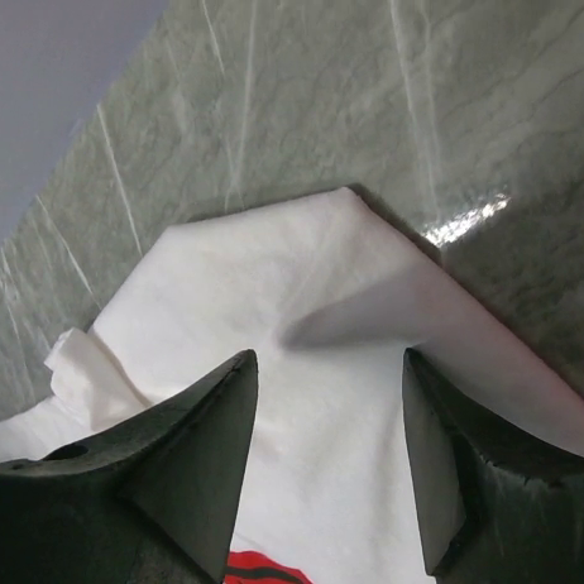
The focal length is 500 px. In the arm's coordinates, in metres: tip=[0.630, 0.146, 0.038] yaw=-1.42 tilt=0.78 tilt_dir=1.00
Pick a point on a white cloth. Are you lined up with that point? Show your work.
White cloth: pixel (309, 283)
Spot straight below the gripper: (350, 348)
Error right in the picture ≈ -0.016 m
Error up in the picture ≈ 0.019 m
Picture right, in the arm's axes = (cos(yaw), sin(yaw)) = (cos(-1.42), sin(-1.42)) = (0.150, -0.989)
Picture up, in the arm's axes = (-sin(yaw), cos(yaw)) = (0.989, 0.150)
Move = error right · picture right + error up · picture up = -0.016 · (0.150, -0.989) + 0.019 · (0.989, 0.150) = (0.016, 0.019) m
Goal = tip + move = (0.630, 0.146) + (0.016, 0.019) = (0.646, 0.165) m
Length of the move = √(0.016² + 0.019²) = 0.025 m
Lined up (within 0.02 m)? 0.025 ≥ 0.02, so no
